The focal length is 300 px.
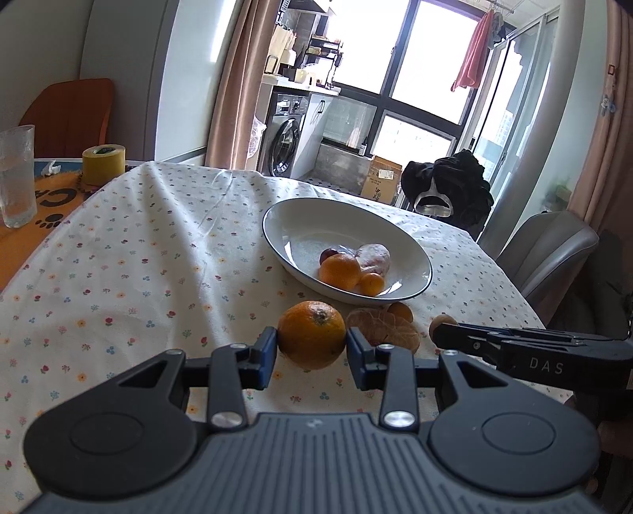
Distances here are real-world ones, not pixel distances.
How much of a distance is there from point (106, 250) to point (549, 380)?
381mm

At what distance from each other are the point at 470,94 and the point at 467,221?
182.2 cm

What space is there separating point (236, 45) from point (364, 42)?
1990 mm

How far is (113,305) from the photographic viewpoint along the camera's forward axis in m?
0.211

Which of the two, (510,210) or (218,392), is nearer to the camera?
(218,392)

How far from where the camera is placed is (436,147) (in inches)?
100.35

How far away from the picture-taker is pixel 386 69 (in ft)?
7.512

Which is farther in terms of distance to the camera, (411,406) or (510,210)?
(510,210)

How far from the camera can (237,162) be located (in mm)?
1295

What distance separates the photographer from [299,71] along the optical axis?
5.619 feet

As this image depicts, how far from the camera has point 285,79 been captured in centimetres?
151.0

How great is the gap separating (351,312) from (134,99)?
991 millimetres

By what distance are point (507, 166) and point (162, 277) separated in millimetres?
1680

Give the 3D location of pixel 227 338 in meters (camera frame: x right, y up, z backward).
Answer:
(-0.067, -0.058, -0.218)

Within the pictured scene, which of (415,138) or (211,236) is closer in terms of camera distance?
(211,236)

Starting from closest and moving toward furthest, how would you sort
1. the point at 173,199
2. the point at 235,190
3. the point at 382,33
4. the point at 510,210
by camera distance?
the point at 173,199 → the point at 235,190 → the point at 510,210 → the point at 382,33

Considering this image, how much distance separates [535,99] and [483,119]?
0.863 m

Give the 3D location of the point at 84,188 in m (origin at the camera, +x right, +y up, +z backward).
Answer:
(-0.370, 0.123, -0.359)

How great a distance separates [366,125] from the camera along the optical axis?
264.9 cm

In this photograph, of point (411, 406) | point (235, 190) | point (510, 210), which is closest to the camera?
point (411, 406)

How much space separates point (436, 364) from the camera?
9.1 centimetres

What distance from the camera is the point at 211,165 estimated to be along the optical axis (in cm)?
116.9

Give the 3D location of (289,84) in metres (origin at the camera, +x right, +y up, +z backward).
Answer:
(-0.137, 1.068, -1.513)
